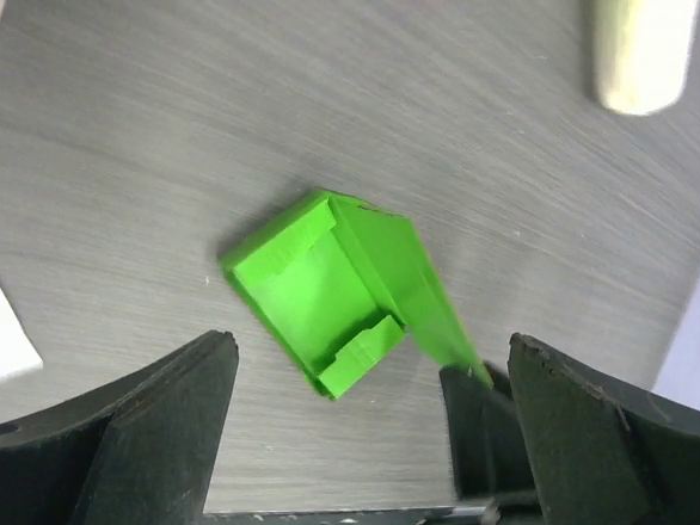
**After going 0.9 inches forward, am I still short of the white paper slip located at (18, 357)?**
Yes.

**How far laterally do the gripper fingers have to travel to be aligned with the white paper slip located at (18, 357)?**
7.9 inches left or so.

